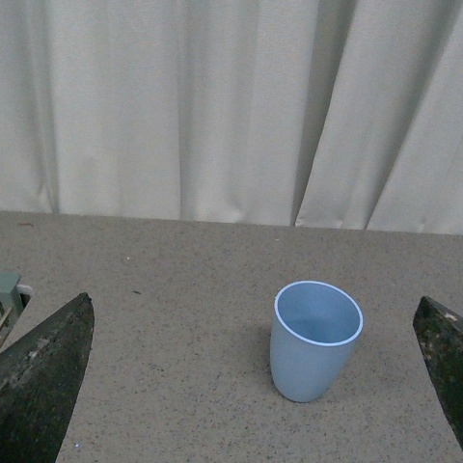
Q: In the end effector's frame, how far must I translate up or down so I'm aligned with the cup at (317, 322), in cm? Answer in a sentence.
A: The gripper's vertical error to the cup at (317, 322), expressed in its own frame, is 21 cm down.
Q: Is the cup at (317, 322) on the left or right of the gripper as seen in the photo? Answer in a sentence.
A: The cup at (317, 322) lies to the gripper's right.
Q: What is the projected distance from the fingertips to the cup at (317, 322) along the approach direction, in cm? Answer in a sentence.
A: For the fingertips to be even with the cup at (317, 322), the arm must advance 22 cm.
